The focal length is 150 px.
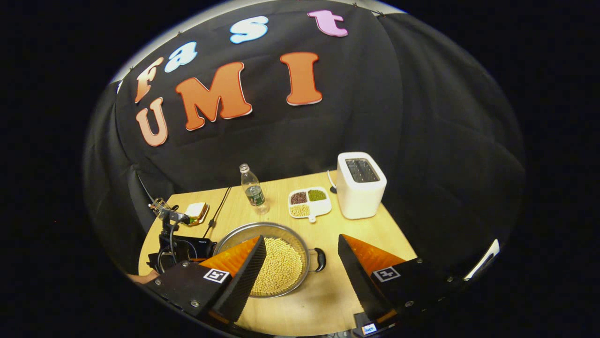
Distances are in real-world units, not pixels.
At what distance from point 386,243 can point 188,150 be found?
97.4 cm

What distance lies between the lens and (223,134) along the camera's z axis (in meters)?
0.626

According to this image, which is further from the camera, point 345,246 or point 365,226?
point 365,226

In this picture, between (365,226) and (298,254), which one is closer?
(298,254)

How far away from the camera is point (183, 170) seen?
0.692 m

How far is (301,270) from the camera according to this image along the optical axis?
28.9 centimetres

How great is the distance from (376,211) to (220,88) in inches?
32.78

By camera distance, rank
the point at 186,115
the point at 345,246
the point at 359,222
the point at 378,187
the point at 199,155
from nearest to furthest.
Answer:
the point at 345,246 → the point at 378,187 → the point at 359,222 → the point at 186,115 → the point at 199,155

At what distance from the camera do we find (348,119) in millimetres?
663

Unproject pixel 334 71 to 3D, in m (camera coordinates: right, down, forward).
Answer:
(0.156, -0.523, 0.528)

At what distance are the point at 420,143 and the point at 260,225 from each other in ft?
2.635

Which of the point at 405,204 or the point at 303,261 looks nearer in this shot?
the point at 303,261

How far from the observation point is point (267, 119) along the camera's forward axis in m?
0.626

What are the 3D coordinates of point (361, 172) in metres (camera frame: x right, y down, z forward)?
(0.189, -0.002, 0.439)

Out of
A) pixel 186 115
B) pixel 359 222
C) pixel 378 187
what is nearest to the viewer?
pixel 378 187

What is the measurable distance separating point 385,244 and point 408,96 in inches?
30.49

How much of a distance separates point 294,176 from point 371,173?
0.457 m

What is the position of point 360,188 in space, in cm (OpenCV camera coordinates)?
(15.7, 4.9, 37.3)

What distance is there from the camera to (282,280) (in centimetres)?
26.4

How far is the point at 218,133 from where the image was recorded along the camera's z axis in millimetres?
615

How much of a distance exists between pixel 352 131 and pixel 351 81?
28.9 centimetres

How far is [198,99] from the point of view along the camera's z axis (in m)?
0.499

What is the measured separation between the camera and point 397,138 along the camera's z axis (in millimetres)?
681
